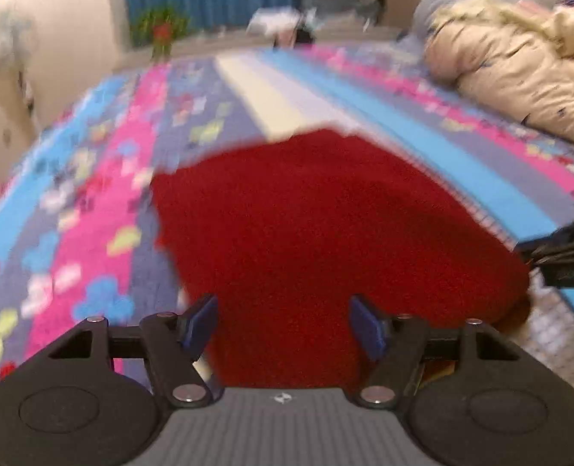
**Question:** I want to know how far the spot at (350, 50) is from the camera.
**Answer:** 135.4 cm

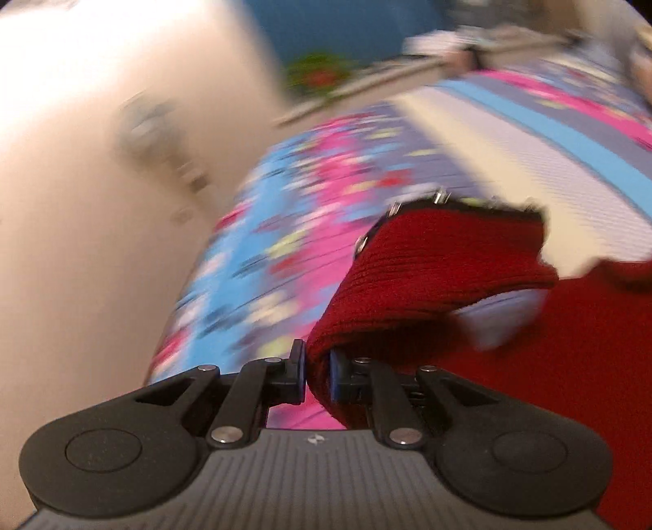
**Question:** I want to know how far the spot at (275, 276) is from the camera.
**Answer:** 50.6 cm

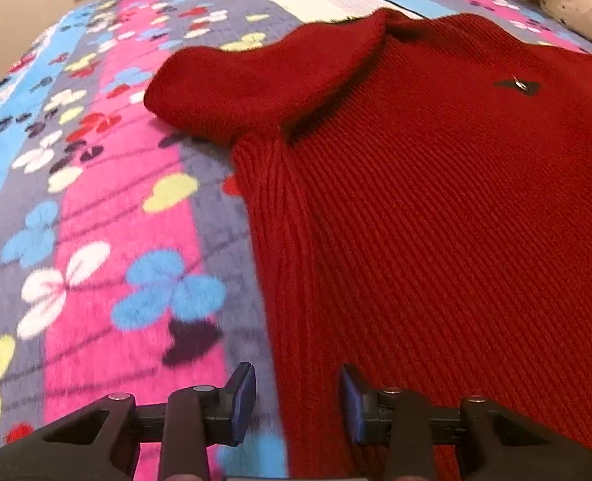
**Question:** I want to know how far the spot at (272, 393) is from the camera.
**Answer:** 17.3 cm

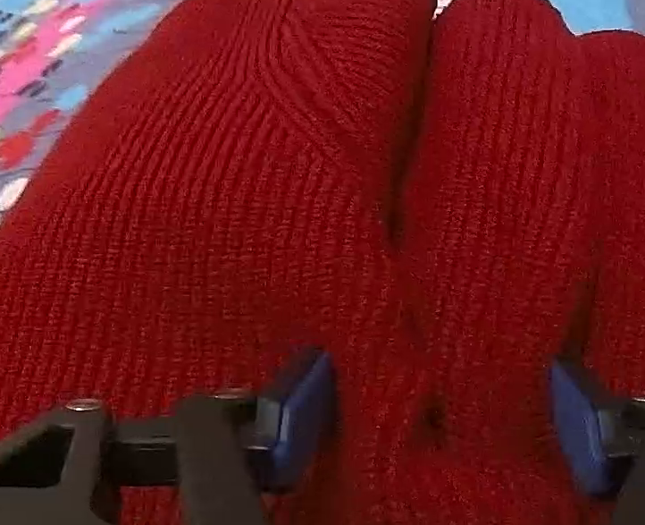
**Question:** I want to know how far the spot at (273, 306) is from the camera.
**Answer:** 15.9 cm

